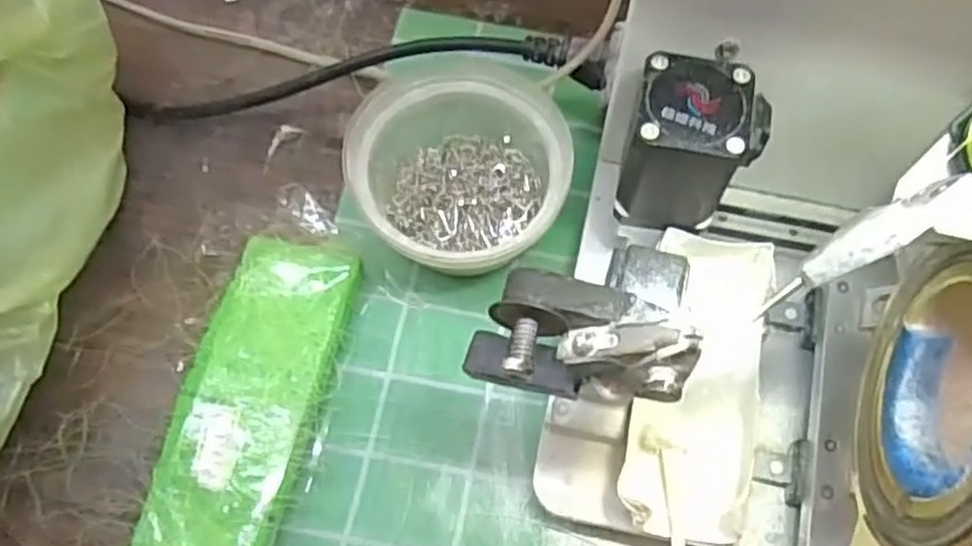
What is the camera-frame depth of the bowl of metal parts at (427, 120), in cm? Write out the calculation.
Opposite edges: (341, 166), (573, 166)
Actual size across the line of sight ≈ 11.0 cm
Apparent size = 573 − 341 = 232 px
Focal length ≈ 730 px
Distance from the camera = focal length × actual size / apparent size = 730 × 11.0 / 232 = 34.6 cm
